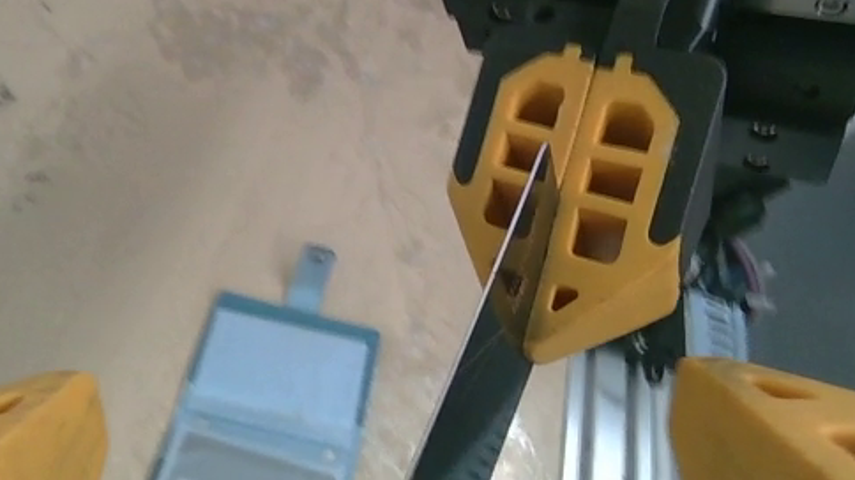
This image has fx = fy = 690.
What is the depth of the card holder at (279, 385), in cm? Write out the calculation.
Actual size ~ 10.4 cm
Edges: (178, 399), (358, 434)
Apparent size = sqrt((358 - 178)**2 + (434 - 399)**2) = 183 px
Distance = focal length * actual size / apparent size = 690 * 10.4 / 183 = 39.2 cm
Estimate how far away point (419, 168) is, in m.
0.531
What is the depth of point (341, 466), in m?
0.381
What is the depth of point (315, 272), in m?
0.455
